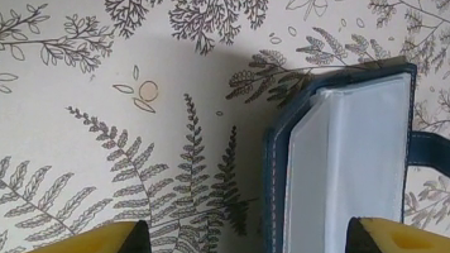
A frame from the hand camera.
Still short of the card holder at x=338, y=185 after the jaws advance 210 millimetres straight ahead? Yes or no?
no

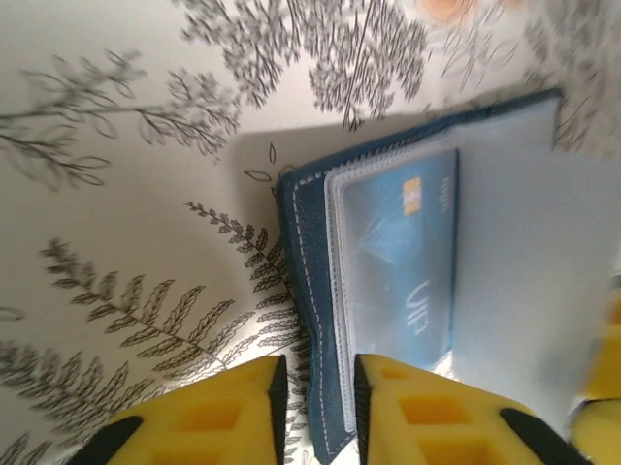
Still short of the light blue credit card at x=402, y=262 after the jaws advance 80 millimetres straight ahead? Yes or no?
no

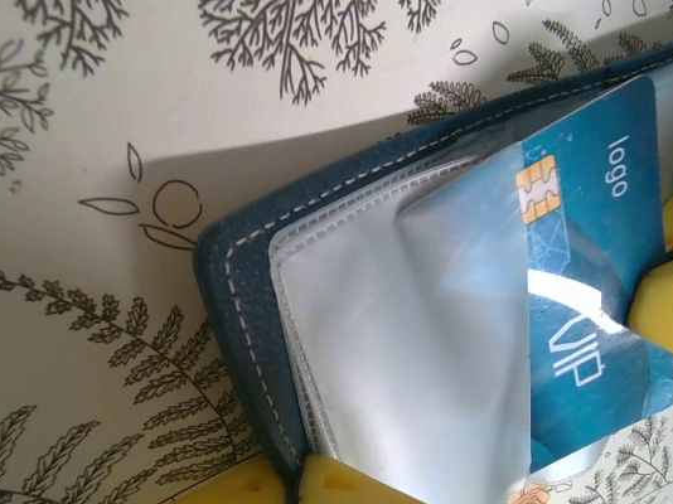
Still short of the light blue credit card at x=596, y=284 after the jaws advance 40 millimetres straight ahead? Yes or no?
no

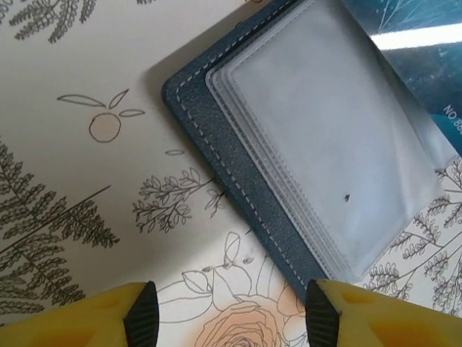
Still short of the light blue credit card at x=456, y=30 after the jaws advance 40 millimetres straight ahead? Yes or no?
yes

